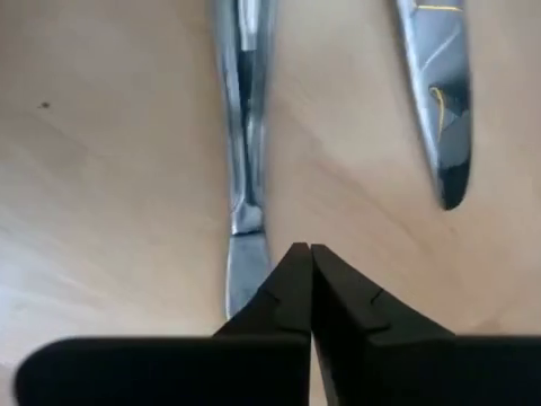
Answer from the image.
### Need depth of the spot at pixel (113,277) from the camera. Tell me briefly.
The spot at pixel (113,277) sits about 13.5 cm away.

### Which is farther from the spot the photo was taken from, the spot at pixel (461,262) or the spot at pixel (299,311)? Tell me briefly.
My answer is the spot at pixel (461,262).

### the spot at pixel (214,114) vs the spot at pixel (212,275), which is further away
Tell me briefly.
The spot at pixel (212,275) is further away.

### Is the camera more than 6 cm away from the spot at pixel (362,161)?
yes

### For this image, is the spot at pixel (156,176) less than 20 cm away from the camera?
yes

### Determine the distance from the spot at pixel (461,262) to the spot at pixel (212,275). Tell me briefly.
Somewhere around 11.9 cm.

